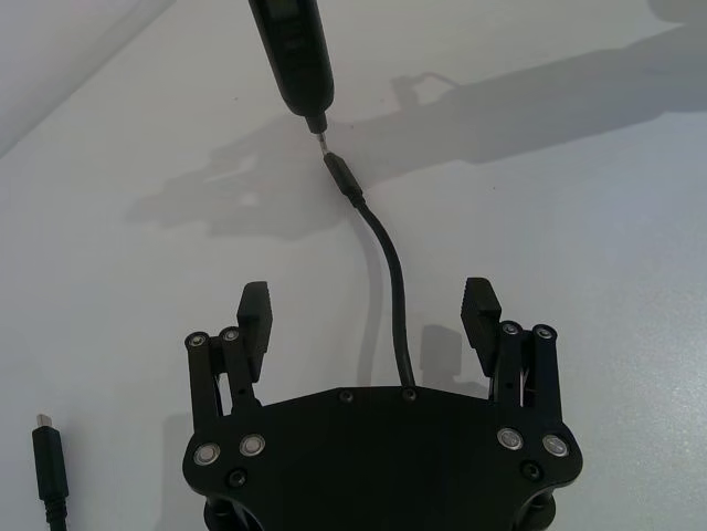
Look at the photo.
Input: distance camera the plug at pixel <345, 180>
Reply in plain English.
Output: The camera sees the plug at pixel <345, 180> at a depth of 9.5 in.
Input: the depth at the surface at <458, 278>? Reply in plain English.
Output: Relative to the camera, the surface at <458, 278> sits at a depth of 8.0 in.
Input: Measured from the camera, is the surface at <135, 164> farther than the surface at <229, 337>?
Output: yep
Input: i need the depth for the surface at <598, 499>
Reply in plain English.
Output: The surface at <598, 499> appears at a camera distance of 5.9 in.
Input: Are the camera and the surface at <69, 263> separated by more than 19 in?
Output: nope
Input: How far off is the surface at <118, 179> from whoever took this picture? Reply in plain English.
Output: The surface at <118, 179> appears at a camera distance of 11.7 in.
